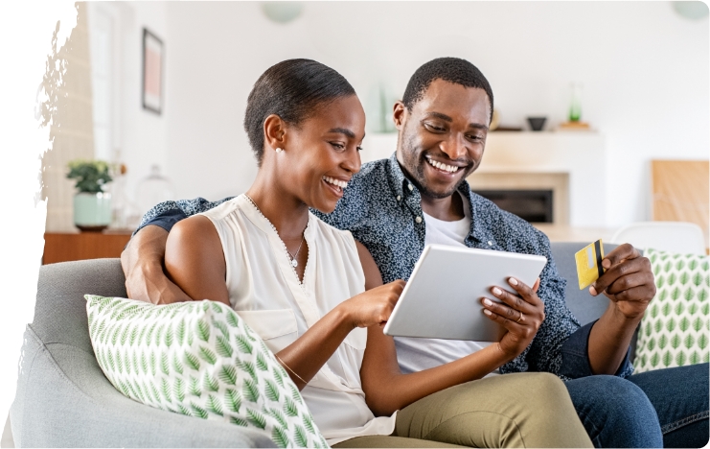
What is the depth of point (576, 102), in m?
6.254
